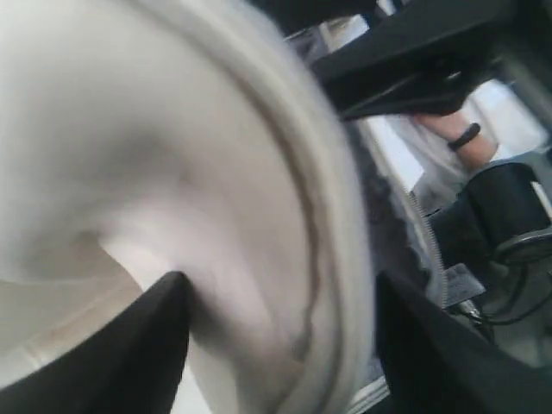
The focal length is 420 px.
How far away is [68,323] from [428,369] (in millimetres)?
201

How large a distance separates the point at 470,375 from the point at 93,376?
6.1 cm

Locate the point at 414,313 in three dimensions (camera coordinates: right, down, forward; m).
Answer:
(0.030, 0.027, 0.091)

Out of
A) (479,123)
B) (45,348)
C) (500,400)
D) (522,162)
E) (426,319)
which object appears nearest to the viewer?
(500,400)

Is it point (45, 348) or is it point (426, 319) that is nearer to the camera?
point (426, 319)

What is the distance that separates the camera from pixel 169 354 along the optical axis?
3.98 inches

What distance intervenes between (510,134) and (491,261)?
0.574 m

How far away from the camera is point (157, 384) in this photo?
0.094 m

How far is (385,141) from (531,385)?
678 mm

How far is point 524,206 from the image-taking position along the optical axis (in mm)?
420

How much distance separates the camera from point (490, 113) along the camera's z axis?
899mm

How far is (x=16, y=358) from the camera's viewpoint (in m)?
0.209

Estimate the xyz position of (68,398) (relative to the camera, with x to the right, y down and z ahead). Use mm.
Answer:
(-30, 31, 63)

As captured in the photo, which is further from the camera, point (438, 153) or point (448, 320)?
point (438, 153)

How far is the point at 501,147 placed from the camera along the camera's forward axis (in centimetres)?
91.4

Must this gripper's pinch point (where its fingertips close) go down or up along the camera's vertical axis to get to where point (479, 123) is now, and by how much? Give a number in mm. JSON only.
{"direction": "up", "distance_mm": 167}

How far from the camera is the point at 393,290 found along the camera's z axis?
102 mm

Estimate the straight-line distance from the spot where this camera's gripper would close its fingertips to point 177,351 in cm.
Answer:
3.0

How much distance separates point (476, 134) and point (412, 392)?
35.20 inches

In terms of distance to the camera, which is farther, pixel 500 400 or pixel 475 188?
pixel 475 188

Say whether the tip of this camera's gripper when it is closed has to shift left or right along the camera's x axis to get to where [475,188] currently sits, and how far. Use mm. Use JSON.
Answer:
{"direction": "right", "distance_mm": 211}

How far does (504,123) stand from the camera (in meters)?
0.905

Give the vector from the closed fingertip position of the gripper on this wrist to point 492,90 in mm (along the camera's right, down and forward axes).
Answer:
(452, -235, 771)

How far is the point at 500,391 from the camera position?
0.209 ft

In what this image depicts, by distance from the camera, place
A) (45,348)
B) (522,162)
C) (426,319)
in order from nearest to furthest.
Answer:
(426,319) → (45,348) → (522,162)

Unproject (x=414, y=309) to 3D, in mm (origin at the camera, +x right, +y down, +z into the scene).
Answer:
(30, 26, 92)
